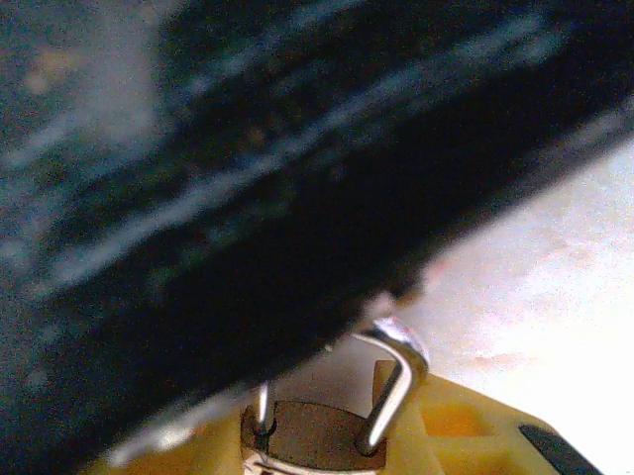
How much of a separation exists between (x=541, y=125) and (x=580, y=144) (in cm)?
1.2

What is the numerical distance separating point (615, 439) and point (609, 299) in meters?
0.04

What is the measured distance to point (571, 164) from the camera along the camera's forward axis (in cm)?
10.1

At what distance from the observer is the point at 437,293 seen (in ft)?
0.33

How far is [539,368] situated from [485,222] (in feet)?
0.13

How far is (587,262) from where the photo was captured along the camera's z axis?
0.10 meters

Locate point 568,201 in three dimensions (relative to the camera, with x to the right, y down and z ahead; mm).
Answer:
(67, -10, 100)

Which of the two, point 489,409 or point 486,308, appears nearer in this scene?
point 489,409

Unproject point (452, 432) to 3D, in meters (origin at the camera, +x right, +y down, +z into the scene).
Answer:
(0.027, 0.037, 0.074)

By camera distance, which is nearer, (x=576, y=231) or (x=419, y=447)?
(x=419, y=447)

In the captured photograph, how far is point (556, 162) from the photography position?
0.332 ft

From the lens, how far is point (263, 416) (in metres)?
0.08

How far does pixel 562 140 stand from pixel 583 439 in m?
0.08

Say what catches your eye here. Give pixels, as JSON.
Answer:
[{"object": "padlock", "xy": [312, 440]}]

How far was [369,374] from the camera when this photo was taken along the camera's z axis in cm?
10.0

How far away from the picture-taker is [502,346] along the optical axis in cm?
10.1

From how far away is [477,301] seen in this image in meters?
0.10
